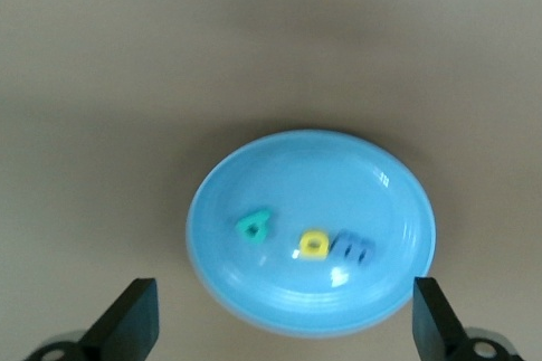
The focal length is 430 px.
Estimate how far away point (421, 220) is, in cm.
34.3
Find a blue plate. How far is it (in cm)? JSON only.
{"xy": [312, 225], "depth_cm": 36.2}
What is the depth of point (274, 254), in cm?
37.4
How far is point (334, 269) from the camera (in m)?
0.38
